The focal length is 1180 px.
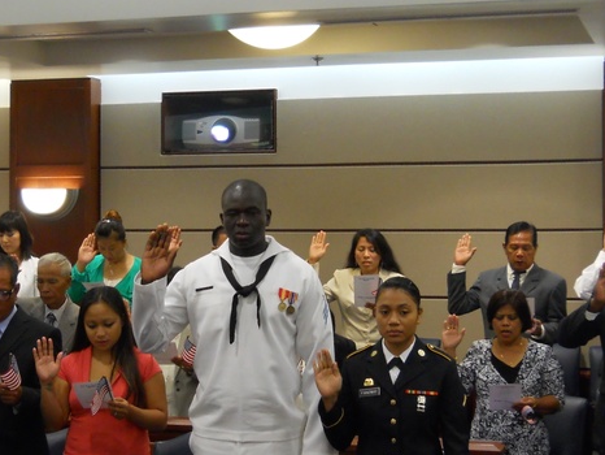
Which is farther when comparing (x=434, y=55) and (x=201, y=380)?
(x=434, y=55)

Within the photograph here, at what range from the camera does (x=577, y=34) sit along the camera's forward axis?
22.4 feet

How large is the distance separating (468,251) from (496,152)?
5.05 ft

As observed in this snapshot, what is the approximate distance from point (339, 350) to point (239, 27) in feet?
5.82

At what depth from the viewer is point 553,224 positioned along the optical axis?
765cm

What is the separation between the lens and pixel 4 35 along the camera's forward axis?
635 cm

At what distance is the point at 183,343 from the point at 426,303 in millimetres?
2818

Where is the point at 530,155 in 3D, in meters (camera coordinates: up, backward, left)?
(0.46, -7.71, -1.46)

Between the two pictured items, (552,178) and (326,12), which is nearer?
(326,12)

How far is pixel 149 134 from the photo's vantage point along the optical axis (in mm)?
8312

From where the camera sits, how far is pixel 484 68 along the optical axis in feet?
25.6

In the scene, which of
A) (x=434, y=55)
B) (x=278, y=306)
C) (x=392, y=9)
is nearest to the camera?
(x=278, y=306)

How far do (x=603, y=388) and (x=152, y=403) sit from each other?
6.05 ft

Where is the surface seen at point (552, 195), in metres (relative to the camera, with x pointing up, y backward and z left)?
(0.20, -7.67, -1.59)

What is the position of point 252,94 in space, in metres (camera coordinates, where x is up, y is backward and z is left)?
(0.89, -7.97, 0.34)

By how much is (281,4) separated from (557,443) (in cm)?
250

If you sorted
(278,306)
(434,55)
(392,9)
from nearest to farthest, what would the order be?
(278,306)
(392,9)
(434,55)

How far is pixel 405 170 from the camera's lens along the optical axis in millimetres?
7936

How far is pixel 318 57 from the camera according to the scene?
776 cm

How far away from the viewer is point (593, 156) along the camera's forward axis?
761cm

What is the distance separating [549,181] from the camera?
25.2 feet

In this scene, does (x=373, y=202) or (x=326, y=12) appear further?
(x=373, y=202)

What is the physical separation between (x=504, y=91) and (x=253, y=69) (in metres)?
1.69
